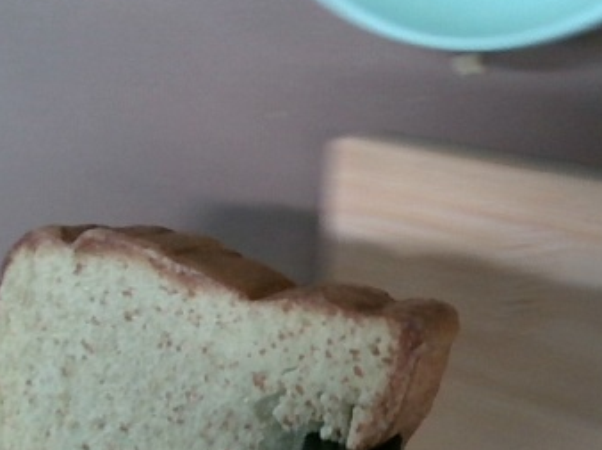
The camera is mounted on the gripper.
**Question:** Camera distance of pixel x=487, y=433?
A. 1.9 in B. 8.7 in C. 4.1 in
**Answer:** B

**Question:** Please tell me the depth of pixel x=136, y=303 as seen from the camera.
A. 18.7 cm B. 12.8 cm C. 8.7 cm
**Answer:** A

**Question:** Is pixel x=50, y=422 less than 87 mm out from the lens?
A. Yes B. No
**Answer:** B

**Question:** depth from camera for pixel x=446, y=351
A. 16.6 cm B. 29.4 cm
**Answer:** A

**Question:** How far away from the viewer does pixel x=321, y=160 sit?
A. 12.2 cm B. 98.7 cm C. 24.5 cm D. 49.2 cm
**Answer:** C

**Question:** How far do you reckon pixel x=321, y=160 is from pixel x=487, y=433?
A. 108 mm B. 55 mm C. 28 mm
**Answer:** A

